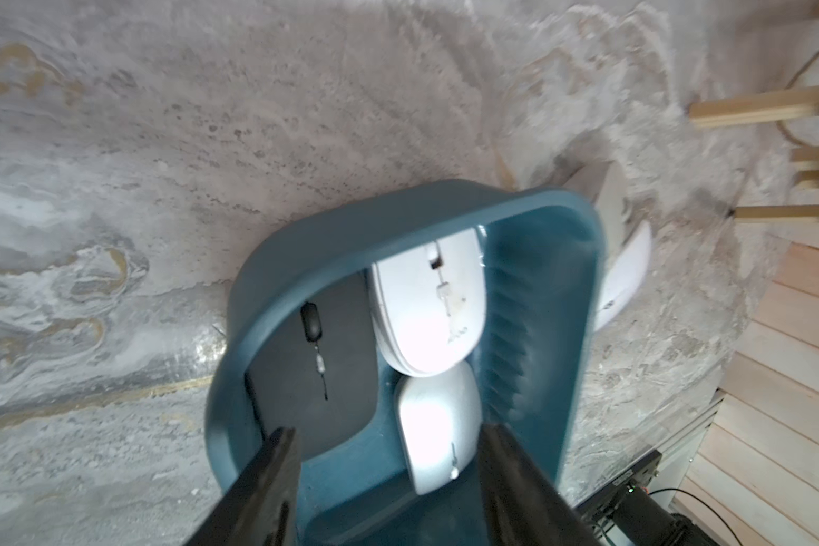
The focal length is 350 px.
How far off is the white mouse near (427, 285) from whoever took this picture, in centimeters? Roughly is fine.

~16 centimeters

left or right of the gripper, the white mouse near (427, 285)?

right

